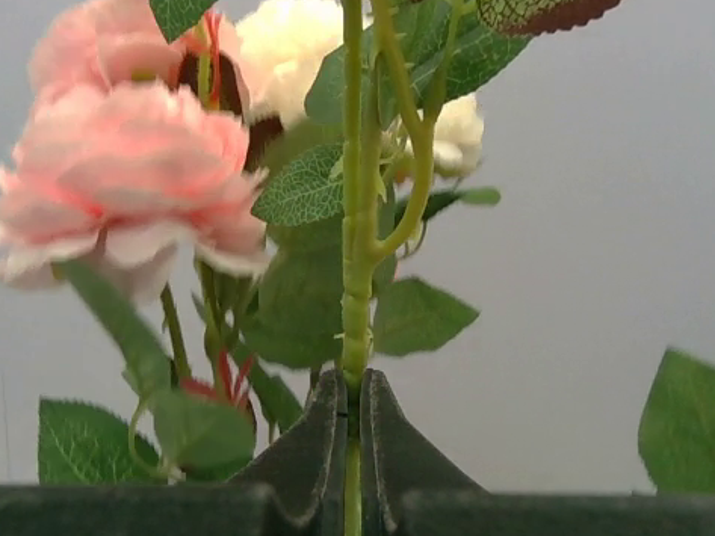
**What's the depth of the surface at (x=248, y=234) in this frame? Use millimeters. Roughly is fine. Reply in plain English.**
Depth: 176 millimetres.

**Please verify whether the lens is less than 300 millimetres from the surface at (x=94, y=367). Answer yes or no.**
No.

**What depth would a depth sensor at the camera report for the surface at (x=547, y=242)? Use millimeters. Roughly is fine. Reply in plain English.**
It's about 491 millimetres away.

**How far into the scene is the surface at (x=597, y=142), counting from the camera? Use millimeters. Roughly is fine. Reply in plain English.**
It's roughly 467 millimetres from the lens.

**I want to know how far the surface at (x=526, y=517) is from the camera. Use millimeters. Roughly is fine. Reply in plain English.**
32 millimetres from the camera.

